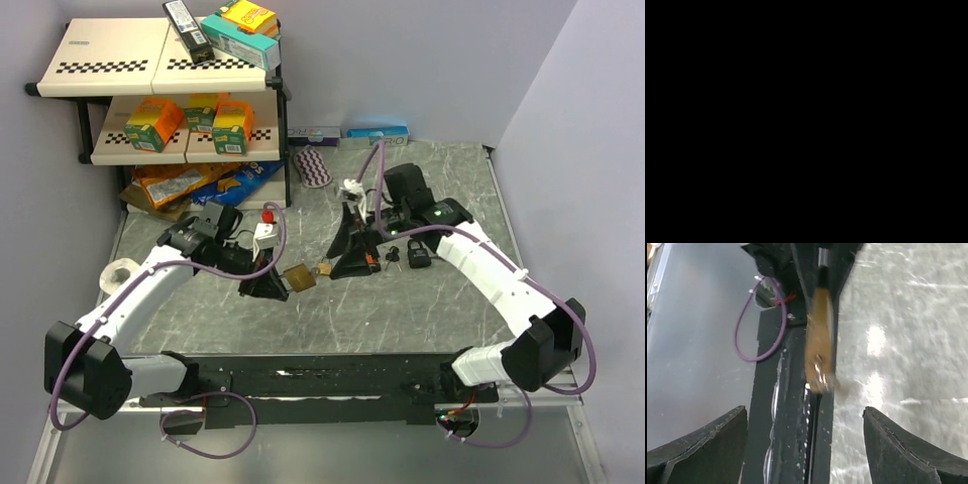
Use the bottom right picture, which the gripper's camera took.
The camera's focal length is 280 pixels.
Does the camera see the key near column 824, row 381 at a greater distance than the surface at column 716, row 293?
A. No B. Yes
A
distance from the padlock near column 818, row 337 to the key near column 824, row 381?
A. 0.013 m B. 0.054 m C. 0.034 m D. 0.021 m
C
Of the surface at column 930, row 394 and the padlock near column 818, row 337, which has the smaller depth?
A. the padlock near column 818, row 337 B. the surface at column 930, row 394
A
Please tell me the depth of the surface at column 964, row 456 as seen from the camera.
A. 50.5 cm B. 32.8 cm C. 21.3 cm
B
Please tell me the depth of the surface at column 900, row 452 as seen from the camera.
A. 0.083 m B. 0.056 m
A
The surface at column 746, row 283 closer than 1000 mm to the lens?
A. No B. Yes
B
